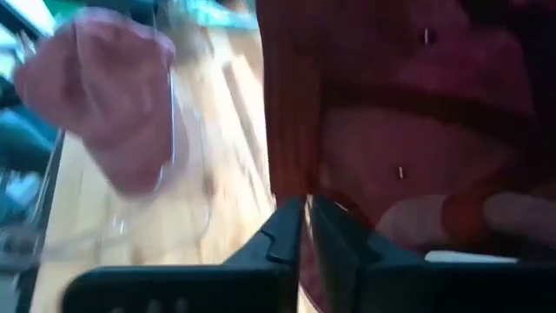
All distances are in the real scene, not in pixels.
> Tell me the distance between the point at <380, 260> and the point at <146, 129>. Roughly is fine.
33 cm.
> delta depth the point at <146, 129> vs the point at <380, 260>? Roughly is fine.
27 cm.
> From the camera, how far is the point at <194, 241>? Roughly is fine.
32 cm.
> What's the range from the camera to the point at <249, 43>? Roughly is fine.
50 cm.
